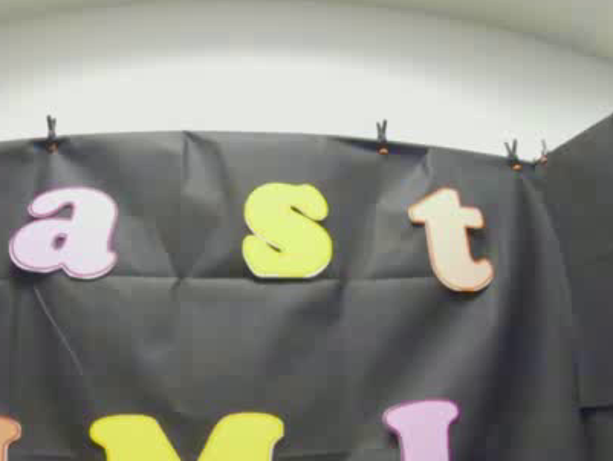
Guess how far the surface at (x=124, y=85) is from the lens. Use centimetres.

198.2 cm

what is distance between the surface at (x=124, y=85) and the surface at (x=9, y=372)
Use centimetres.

161.6 cm

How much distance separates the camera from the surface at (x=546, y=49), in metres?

2.755 m

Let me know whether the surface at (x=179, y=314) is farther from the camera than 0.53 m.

yep

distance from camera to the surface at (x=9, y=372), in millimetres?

773 mm

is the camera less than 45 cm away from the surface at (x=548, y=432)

nope

